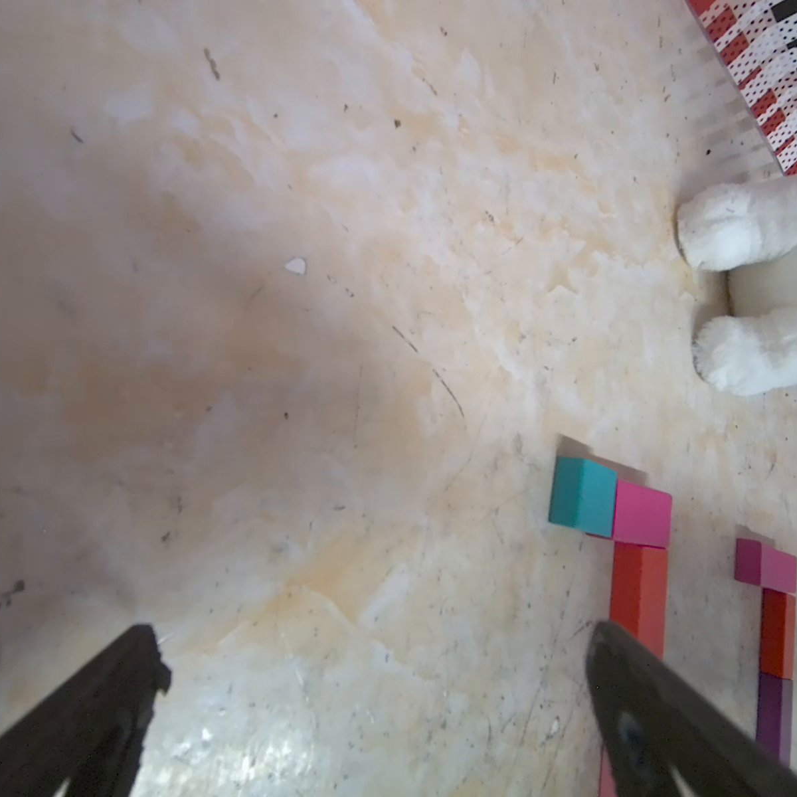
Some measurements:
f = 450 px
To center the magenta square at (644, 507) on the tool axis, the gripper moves 5.6 inches to the right and 2.6 inches down.
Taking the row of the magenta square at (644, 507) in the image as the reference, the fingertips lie below it.
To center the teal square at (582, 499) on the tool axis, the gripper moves 3.8 inches to the right and 1.7 inches down.
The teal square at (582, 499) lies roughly 5.6 inches from the fingertips.
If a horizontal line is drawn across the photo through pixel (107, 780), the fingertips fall above it.
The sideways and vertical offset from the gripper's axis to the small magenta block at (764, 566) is 11.5 inches to the right and 6.5 inches down.
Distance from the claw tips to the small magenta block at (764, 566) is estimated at 14.9 inches.
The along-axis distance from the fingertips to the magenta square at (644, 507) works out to 4.7 inches.
